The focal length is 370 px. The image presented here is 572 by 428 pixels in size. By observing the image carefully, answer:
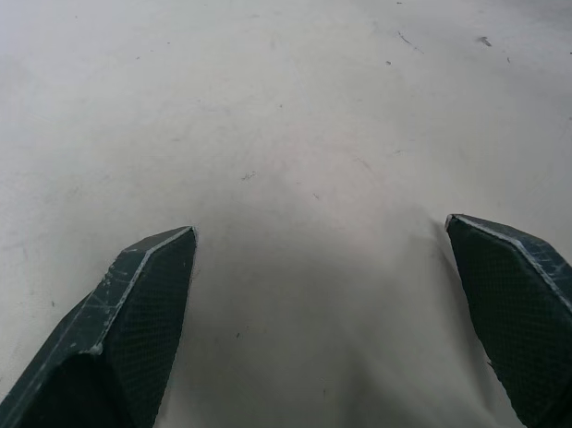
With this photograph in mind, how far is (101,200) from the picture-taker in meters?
0.117

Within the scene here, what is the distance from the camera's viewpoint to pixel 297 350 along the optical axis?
0.293 ft

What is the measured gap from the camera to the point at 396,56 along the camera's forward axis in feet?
0.512

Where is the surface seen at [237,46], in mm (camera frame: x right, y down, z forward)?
(-21, -75, 161)

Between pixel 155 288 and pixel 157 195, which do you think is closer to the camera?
pixel 155 288

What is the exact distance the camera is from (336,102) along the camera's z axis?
0.139 meters

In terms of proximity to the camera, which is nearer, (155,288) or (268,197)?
(155,288)

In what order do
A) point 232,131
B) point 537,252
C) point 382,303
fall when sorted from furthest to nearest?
point 232,131
point 382,303
point 537,252

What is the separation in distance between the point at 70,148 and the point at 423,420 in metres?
0.137

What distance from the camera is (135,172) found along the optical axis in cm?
12.3

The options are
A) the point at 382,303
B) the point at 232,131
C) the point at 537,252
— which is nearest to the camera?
the point at 537,252

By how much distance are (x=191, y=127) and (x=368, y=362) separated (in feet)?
0.323

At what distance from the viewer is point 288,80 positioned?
147 mm

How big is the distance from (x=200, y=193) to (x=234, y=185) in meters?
0.011

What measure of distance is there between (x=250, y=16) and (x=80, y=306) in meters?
0.160

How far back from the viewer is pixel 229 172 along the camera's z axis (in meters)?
0.122

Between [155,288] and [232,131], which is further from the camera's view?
[232,131]

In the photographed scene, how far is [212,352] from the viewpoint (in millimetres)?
89

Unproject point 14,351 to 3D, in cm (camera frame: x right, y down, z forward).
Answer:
(-6.8, 3.5, 9.1)

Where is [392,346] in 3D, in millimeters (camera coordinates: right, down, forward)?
(26, 33, 89)

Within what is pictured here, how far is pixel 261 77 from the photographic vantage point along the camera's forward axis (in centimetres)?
14.9

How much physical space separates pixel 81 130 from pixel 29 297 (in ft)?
0.211

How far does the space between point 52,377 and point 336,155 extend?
9.9 centimetres
